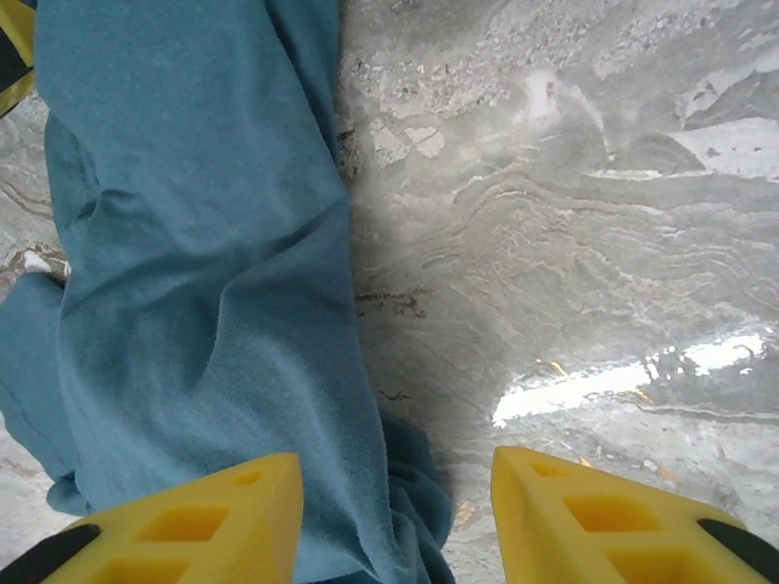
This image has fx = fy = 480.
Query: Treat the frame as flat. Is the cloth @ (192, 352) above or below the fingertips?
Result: above
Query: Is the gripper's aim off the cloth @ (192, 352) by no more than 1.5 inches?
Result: no
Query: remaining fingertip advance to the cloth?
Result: ~3.3 inches
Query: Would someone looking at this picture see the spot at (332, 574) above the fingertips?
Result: no
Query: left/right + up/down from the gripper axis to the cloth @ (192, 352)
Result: 3.0 inches to the left / 1.0 inches down
